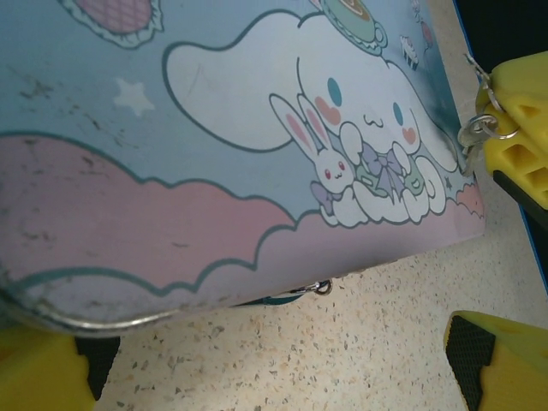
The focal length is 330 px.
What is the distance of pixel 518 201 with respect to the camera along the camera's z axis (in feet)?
0.464

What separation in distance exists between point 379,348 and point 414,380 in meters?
0.042

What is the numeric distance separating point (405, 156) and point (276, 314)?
89 mm

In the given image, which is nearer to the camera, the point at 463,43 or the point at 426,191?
the point at 426,191

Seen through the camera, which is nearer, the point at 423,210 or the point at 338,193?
the point at 338,193

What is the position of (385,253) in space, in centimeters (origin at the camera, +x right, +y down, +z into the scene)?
(2.9, 1.3, 8.6)

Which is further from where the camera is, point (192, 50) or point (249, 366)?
point (249, 366)

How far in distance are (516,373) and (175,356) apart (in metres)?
0.100

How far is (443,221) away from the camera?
11.4 centimetres

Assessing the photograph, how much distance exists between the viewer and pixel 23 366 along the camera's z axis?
6.3 cm

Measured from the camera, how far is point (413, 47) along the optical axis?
0.447ft

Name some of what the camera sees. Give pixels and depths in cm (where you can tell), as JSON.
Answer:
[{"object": "tin", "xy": [215, 171], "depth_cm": 5.6}, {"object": "small key ring", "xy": [479, 128]}, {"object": "padlock", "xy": [323, 287]}]

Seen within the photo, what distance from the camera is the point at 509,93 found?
0.376 ft

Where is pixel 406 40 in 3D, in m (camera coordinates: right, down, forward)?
(0.053, -0.066, 0.133)

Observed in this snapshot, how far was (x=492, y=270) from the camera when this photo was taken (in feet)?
1.179

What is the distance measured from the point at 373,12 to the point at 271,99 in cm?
7.5

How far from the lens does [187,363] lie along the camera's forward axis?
119 millimetres

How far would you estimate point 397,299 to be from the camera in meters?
0.220
